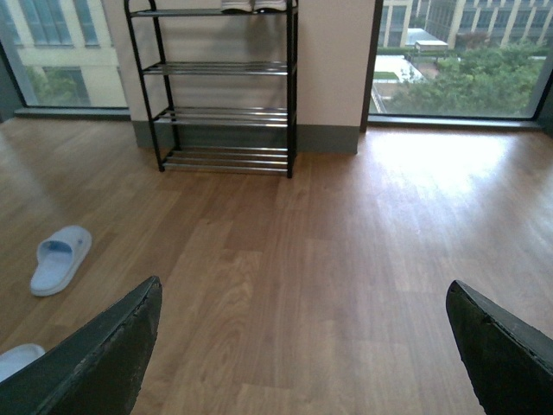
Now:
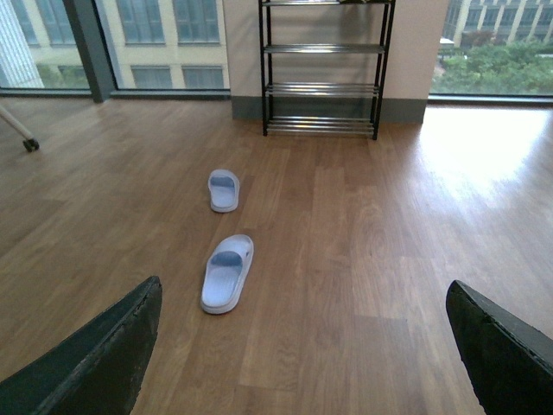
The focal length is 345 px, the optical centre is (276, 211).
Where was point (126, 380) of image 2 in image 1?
on the gripper
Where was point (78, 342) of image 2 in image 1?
on the gripper
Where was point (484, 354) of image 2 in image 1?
on the gripper
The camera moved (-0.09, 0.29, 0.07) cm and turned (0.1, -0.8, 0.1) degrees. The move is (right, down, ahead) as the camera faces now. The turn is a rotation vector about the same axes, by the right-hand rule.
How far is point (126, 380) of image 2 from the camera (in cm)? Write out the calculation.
Same point in image 1: it moves with the camera, so can't triangulate
Depth ≈ 8.1 cm
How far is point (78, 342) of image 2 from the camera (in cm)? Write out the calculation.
Same point in image 1: it moves with the camera, so can't triangulate
Depth ≈ 7.1 cm
